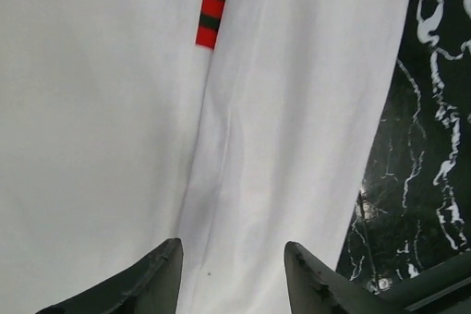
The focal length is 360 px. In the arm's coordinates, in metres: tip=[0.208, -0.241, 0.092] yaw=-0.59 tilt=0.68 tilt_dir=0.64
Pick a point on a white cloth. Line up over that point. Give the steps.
White cloth: pixel (73, 78)
Where the gripper would land: (201, 205)
Offset right in the image ≈ -0.069 m
Offset up in the image ≈ 0.074 m
Image right, in the arm's axes = (cos(yaw), sin(yaw)) = (cos(-0.59), sin(-0.59)) = (0.831, -0.556)
Image up, in the arm's axes = (-sin(yaw), cos(yaw)) = (0.556, 0.831)
Move = offset right × image right + offset up × image up = -0.069 × (0.831, -0.556) + 0.074 × (0.556, 0.831) = (-0.016, 0.100) m
Target = tip + move = (0.208, -0.241) + (-0.016, 0.100) = (0.192, -0.141) m
Length of the move = √((-0.016)² + 0.100²) = 0.101 m
Already lined up (within 0.02 m)? 0.101 ≥ 0.02, so no
